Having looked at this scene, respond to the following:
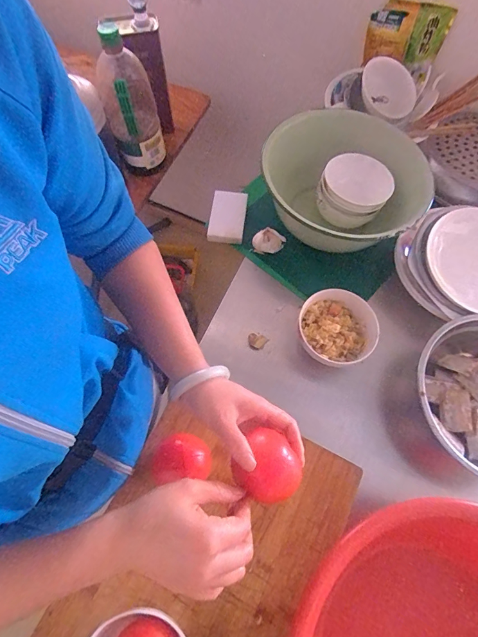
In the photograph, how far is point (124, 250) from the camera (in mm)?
382

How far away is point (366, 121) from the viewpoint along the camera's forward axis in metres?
0.629

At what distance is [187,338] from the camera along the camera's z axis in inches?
15.15

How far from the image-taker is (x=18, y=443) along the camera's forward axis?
0.243m

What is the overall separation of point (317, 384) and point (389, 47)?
67.9 cm

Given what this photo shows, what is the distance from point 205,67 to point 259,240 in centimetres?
63.1

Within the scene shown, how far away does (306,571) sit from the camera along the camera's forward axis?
1.457ft

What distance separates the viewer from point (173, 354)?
0.377 metres

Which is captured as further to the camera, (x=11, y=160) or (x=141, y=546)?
(x=141, y=546)

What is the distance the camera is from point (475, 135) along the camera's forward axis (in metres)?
0.724

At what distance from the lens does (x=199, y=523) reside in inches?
11.11

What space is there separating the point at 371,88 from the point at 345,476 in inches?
27.14

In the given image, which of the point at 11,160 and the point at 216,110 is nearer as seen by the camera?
the point at 11,160

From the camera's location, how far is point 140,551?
0.918 ft

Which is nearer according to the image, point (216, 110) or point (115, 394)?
point (115, 394)

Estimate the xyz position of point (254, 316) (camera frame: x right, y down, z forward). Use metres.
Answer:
(0.031, -0.003, 0.720)

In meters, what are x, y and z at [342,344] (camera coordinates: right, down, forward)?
(0.152, 0.038, 0.541)

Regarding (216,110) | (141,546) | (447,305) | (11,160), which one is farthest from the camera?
(216,110)

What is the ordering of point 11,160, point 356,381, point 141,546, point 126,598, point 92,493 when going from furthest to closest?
1. point 356,381
2. point 126,598
3. point 92,493
4. point 141,546
5. point 11,160

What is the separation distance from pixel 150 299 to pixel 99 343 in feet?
0.231

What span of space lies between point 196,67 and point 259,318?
0.711m

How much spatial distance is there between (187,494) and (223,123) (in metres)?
1.052

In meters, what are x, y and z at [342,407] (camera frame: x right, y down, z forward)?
(0.186, 0.160, 0.666)
